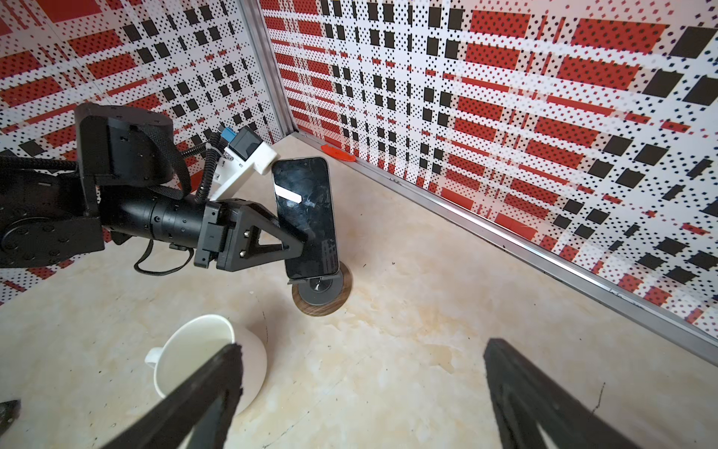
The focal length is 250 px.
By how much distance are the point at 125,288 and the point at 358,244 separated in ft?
1.334

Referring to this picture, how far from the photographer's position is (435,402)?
29.4 centimetres

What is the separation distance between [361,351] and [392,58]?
434 mm

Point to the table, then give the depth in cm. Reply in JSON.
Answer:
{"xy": [427, 310], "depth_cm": 36.2}

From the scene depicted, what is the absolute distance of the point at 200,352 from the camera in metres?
0.304

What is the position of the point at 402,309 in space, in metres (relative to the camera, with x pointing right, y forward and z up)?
(0.061, 0.366, -0.120)

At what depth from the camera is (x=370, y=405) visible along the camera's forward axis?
0.297m

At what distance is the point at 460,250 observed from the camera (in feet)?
1.387

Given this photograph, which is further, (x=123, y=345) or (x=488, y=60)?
(x=123, y=345)

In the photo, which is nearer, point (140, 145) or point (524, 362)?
point (524, 362)

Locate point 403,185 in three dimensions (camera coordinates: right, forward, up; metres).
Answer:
(0.095, 0.567, 0.075)

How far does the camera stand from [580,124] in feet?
1.019

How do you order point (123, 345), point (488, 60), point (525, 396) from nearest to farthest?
point (525, 396) → point (488, 60) → point (123, 345)

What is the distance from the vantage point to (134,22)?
17.70 inches

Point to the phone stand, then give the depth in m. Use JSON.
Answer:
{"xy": [321, 296], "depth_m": 0.379}

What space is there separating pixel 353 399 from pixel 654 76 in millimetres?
452

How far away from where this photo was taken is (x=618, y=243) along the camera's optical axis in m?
0.364

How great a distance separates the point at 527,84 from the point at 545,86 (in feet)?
0.068

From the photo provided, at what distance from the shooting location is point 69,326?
0.392 meters
